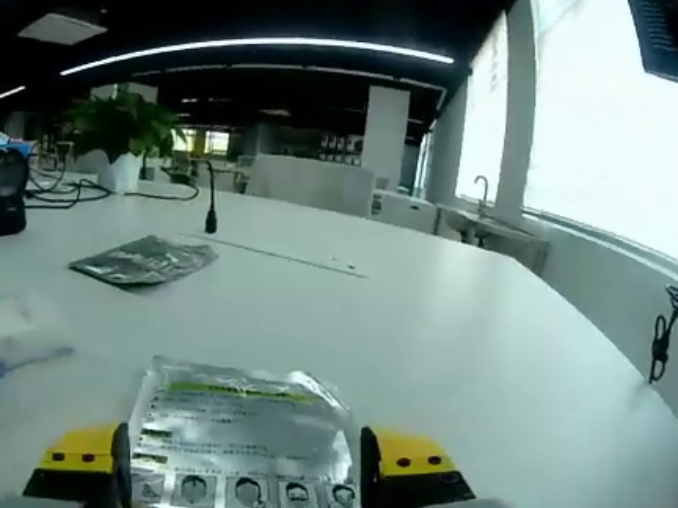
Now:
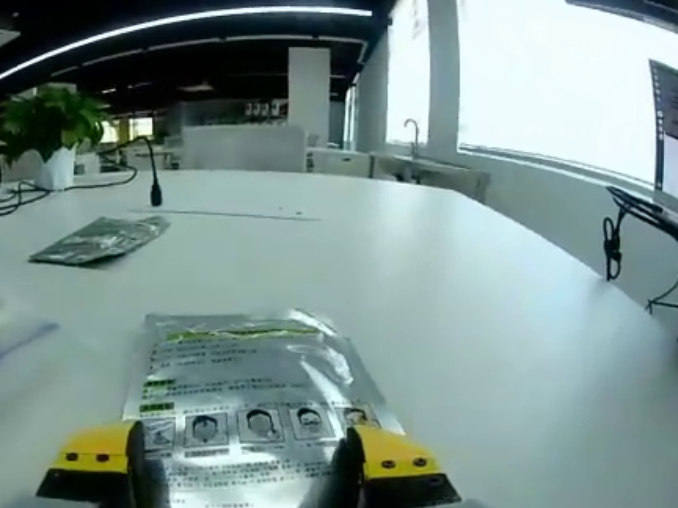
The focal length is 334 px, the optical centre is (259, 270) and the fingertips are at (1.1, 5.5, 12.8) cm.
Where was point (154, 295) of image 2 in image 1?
[179, 335]
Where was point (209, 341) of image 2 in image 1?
[212, 396]
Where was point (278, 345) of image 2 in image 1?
[279, 412]
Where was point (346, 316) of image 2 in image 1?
[363, 383]
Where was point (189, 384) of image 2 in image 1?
[185, 441]
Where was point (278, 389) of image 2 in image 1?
[271, 459]
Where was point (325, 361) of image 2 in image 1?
[323, 434]
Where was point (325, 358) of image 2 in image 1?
[323, 431]
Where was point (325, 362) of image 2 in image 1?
[322, 436]
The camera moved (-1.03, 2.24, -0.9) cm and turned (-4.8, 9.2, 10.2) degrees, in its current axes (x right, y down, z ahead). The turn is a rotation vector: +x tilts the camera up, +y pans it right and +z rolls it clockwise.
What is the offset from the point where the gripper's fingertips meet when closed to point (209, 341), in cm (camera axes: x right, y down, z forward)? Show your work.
In image 1: (212, 396)
Lens distortion: too large to triangulate
Estimated depth ≈ 17.1 cm
Right of the camera = (x - centre x) × depth / focal length = (209 - 259) × 17.1 / 334 = -2.6 cm
Down from the camera = (y - centre y) × depth / focal length = (341 - 270) × 17.1 / 334 = 3.6 cm
From the fingertips = (right, down, depth) - fingertips = (-2.6, 3.6, 17.1) - (1.1, 5.5, 12.8) = (-3.7, -1.9, 4.3) cm
Between the fingers? no
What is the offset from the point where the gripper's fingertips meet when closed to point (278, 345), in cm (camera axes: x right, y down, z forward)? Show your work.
In image 1: (279, 412)
Lens distortion: too large to triangulate
Estimated depth ≈ 16.9 cm
Right of the camera = (x - centre x) × depth / focal length = (278 - 259) × 16.9 / 334 = 1.0 cm
Down from the camera = (y - centre y) × depth / focal length = (345 - 270) × 16.9 / 334 = 3.8 cm
From the fingertips = (right, down, depth) - fingertips = (1.0, 3.8, 16.9) - (1.1, 5.5, 12.8) = (-0.1, -1.7, 4.1) cm
Between the fingers? no
